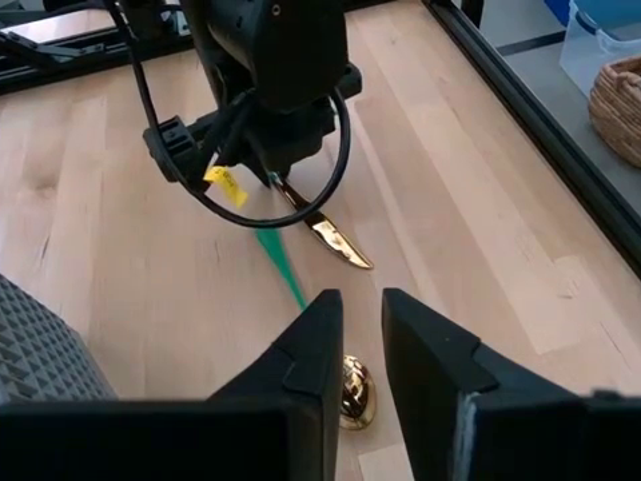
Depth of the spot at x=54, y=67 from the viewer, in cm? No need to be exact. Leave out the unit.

56

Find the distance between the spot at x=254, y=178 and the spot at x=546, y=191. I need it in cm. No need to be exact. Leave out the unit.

27

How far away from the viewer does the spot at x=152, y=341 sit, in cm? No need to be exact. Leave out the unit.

35

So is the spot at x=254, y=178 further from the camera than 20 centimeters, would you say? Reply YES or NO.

YES

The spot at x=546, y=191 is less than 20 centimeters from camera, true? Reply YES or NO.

NO

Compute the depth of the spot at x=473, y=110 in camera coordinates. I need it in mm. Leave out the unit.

457

